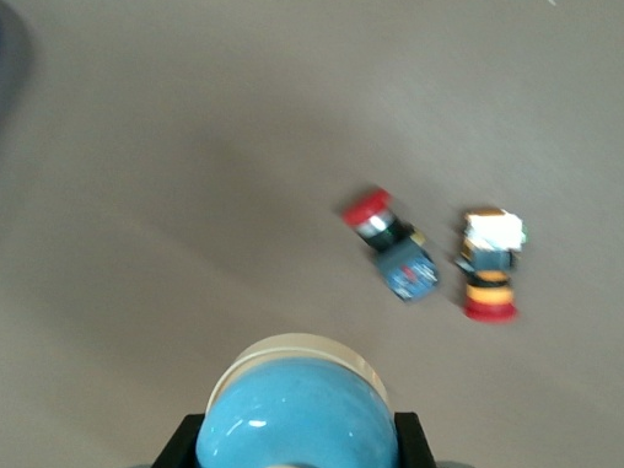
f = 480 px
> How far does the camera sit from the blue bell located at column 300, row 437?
0.117 m.
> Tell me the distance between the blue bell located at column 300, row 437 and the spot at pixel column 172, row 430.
0.351 m.
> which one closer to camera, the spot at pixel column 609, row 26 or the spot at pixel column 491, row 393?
The spot at pixel column 609, row 26.
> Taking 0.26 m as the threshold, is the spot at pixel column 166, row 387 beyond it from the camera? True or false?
True.
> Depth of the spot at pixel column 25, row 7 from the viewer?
0.353 m.
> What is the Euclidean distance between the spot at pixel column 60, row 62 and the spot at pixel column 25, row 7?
0.041 m.
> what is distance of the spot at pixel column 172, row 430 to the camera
0.421 m.
